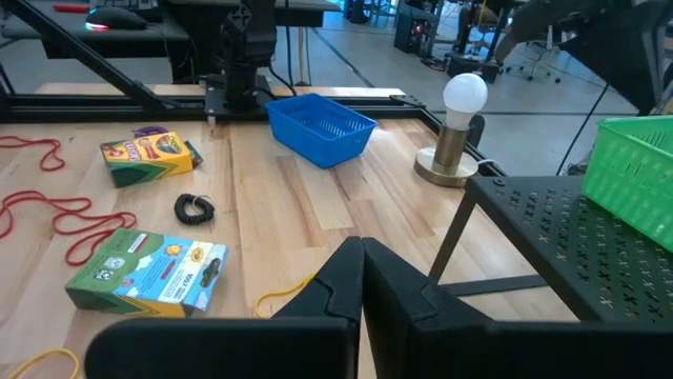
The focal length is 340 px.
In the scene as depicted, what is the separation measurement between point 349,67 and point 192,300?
3.69 m

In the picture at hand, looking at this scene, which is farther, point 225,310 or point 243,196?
point 243,196

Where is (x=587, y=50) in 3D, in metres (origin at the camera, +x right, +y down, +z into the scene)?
(0.195, -0.108, 0.258)

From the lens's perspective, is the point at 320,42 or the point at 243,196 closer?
the point at 243,196

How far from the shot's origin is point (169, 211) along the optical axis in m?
0.40

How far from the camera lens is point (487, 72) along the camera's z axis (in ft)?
13.20

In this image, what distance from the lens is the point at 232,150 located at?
528 millimetres

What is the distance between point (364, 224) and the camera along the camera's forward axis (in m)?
0.42

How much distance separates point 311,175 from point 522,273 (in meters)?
0.29

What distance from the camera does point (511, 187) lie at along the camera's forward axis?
10.29 inches

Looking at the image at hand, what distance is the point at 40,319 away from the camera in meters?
0.27

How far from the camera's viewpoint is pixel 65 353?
0.26 m

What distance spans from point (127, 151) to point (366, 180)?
0.33m

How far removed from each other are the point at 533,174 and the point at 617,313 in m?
2.55

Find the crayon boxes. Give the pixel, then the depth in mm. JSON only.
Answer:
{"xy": [149, 273], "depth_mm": 292}

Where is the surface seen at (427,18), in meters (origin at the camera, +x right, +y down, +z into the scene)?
(1.229, -2.255, 4.423)

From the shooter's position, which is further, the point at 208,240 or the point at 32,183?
the point at 32,183

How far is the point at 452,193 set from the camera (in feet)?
1.65
